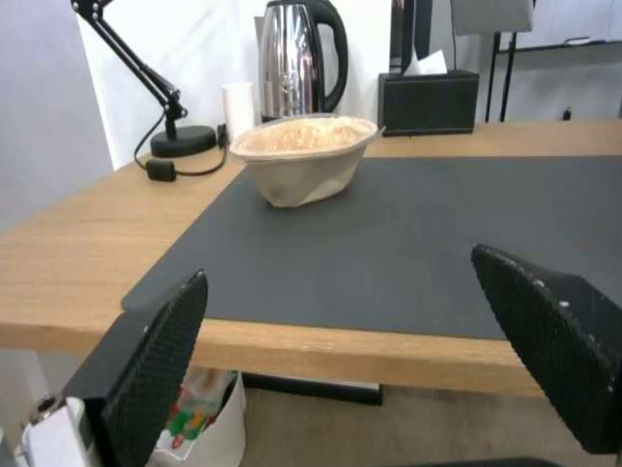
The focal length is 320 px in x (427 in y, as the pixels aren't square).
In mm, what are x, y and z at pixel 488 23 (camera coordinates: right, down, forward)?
(921, -819, 1662)

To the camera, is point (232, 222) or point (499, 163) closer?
point (232, 222)

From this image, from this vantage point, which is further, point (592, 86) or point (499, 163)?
point (592, 86)

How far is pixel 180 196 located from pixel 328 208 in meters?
0.231

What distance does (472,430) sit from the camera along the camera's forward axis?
3.564 feet

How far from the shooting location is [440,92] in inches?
26.62

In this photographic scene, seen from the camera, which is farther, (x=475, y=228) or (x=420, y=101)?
(x=420, y=101)

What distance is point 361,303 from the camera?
0.807ft

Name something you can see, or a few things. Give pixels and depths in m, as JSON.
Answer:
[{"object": "shallow beige pulp bowl", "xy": [305, 157], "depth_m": 0.351}]

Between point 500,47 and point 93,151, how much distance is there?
2.827 metres

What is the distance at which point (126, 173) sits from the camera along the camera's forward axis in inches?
23.45

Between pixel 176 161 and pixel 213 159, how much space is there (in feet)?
0.258

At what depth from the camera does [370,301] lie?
0.811 ft

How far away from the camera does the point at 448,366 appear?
0.191 meters

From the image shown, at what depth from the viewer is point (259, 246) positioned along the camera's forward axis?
1.080ft

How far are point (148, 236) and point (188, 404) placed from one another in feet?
1.682

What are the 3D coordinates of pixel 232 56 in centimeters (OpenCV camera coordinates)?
(-20.6, -34.6, 83.6)

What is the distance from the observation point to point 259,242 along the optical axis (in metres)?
0.335
